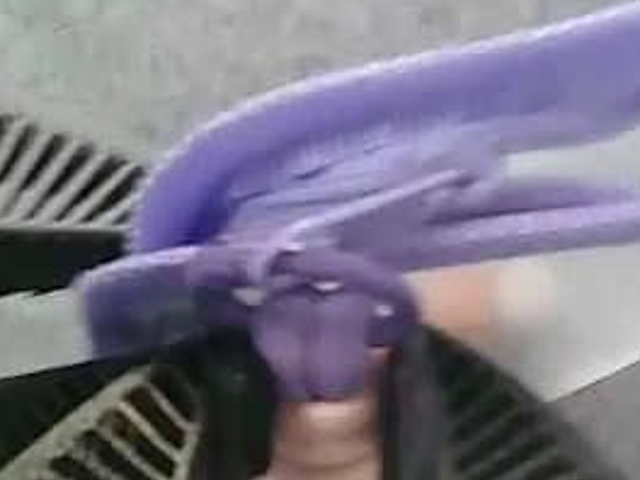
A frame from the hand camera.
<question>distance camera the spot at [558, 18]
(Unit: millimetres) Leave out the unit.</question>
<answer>389</answer>
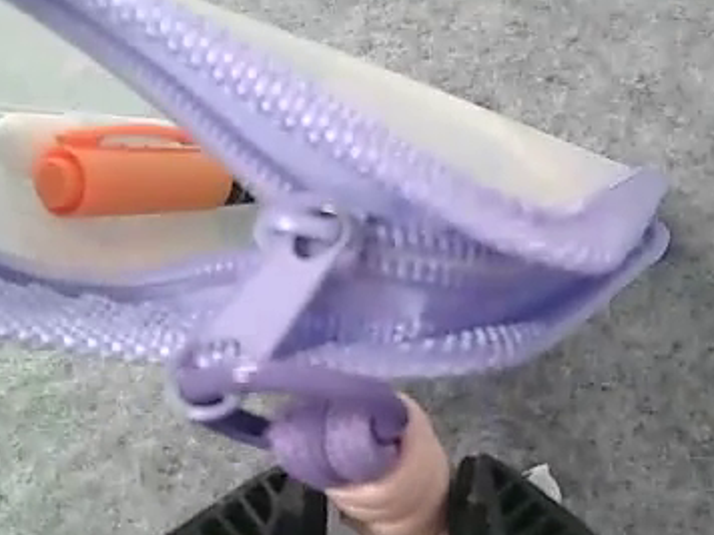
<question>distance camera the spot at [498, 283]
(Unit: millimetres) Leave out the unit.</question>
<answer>101</answer>
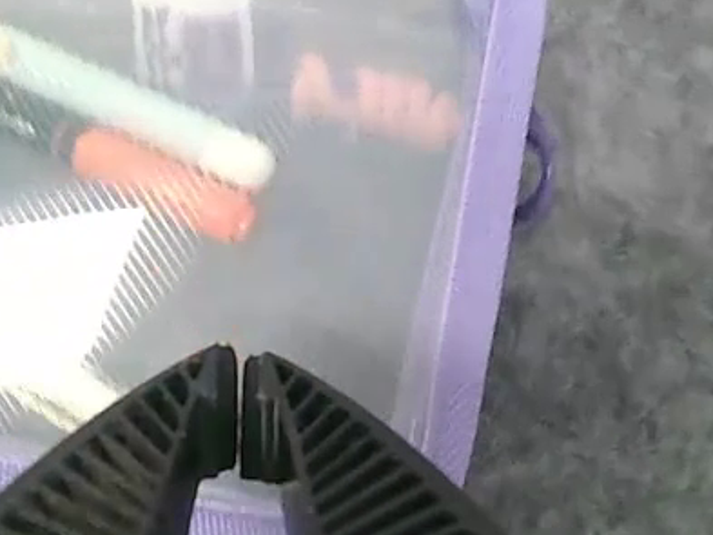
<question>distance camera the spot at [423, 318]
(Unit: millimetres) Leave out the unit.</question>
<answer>194</answer>
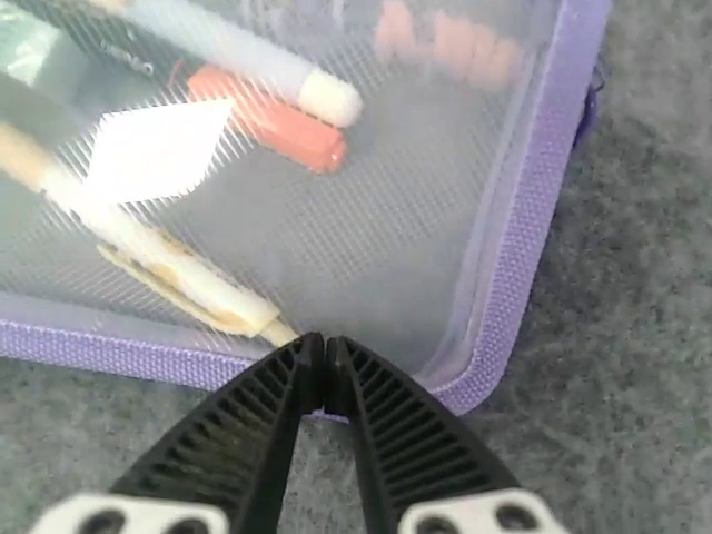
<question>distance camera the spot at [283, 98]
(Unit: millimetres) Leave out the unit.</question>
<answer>145</answer>
